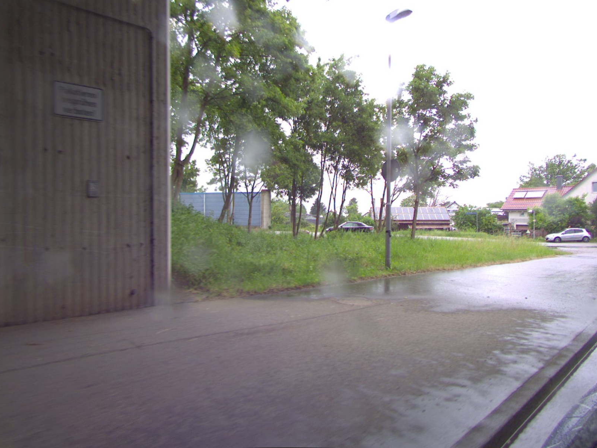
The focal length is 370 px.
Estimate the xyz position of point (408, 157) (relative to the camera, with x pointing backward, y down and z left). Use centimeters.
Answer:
(-2074, -357, -614)

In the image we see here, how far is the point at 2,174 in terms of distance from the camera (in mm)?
4354

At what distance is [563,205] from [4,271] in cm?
5297

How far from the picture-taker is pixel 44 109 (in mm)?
4622

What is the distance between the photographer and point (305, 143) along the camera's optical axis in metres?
16.6

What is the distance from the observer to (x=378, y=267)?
9.48 metres

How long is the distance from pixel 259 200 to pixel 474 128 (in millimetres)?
29617

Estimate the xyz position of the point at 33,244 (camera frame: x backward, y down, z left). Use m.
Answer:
(-4.57, 0.25, 3.32)

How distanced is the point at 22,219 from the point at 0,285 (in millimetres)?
783

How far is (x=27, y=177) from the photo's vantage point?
4.51 m

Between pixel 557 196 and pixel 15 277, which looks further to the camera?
pixel 557 196

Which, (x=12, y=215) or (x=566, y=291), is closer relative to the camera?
(x=12, y=215)

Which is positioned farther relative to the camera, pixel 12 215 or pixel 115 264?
pixel 115 264

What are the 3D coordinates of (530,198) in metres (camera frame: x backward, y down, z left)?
(-52.30, -3.40, -32.21)

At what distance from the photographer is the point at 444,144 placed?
18.2m

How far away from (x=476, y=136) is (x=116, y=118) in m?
18.9

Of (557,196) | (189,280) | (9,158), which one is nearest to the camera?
(9,158)

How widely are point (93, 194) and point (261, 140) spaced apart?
905 cm

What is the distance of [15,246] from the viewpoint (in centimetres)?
446

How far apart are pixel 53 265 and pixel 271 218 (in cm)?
3986

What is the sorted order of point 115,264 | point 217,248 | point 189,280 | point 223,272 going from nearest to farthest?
point 115,264
point 189,280
point 223,272
point 217,248

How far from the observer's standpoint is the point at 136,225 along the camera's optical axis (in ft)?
17.5

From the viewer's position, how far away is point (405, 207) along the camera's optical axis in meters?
51.9
